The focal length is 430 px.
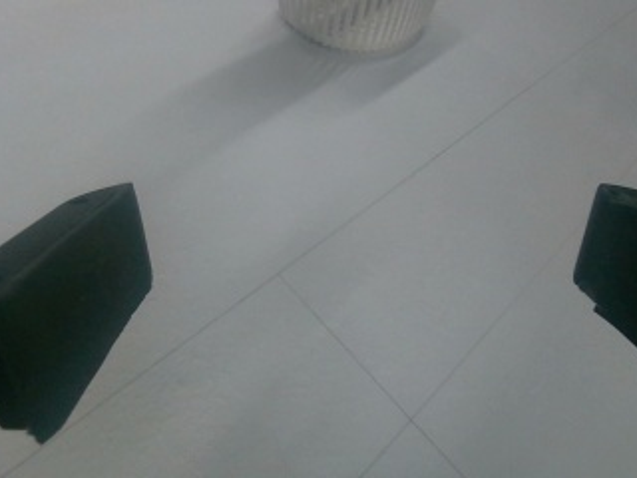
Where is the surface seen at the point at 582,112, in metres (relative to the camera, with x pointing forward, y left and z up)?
(0.317, -0.199, 0.096)

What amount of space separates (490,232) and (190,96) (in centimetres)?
20.0

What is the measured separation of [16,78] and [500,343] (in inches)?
12.19

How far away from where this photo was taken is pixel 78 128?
0.246 metres

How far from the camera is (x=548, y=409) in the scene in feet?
0.668

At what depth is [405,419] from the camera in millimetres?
192

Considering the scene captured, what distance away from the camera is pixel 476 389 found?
0.204m

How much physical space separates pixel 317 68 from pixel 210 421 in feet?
0.757

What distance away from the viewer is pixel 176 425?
18.0 cm

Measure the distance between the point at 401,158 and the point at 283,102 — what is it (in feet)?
0.274

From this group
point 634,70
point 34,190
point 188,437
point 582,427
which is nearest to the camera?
point 188,437

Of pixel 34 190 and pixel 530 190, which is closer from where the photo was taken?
pixel 34 190

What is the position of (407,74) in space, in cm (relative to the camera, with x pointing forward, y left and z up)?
(30.9, -6.4, 11.8)

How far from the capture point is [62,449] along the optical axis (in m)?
0.170

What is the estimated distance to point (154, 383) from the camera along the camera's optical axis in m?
0.187

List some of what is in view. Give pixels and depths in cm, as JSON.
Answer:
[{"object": "basket", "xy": [357, 22], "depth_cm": 28.5}]

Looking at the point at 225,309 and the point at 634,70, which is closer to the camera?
the point at 225,309

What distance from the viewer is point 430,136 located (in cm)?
28.2
